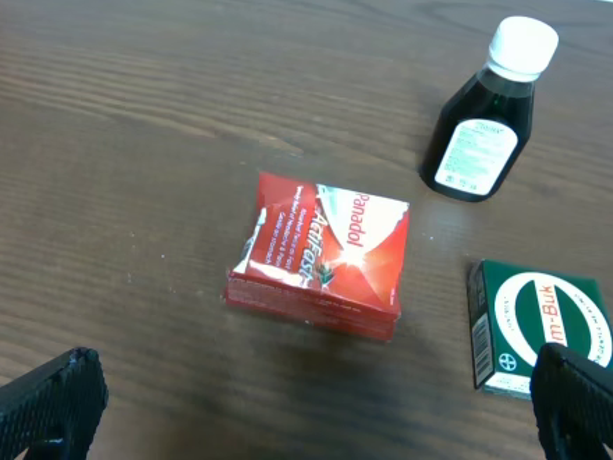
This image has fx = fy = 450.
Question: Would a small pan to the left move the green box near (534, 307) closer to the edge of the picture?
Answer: yes

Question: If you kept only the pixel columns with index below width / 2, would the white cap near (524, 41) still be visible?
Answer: no

